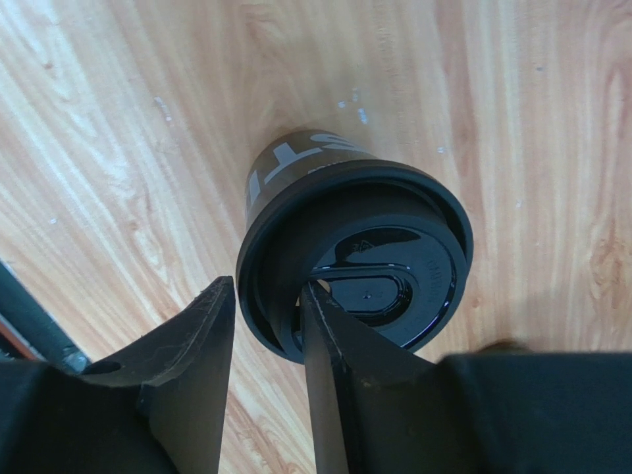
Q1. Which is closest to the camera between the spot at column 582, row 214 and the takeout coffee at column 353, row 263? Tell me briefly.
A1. The takeout coffee at column 353, row 263, I think.

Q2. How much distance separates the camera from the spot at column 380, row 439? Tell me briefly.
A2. Maybe 54 millimetres.

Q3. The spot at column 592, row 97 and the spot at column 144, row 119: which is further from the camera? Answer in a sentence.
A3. The spot at column 592, row 97 is the more distant one.

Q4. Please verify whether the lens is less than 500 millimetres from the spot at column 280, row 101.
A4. Yes.

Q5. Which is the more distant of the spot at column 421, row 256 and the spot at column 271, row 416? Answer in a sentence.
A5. The spot at column 271, row 416 sits farther back.

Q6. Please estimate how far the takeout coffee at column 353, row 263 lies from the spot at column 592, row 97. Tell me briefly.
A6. 211 millimetres or so.

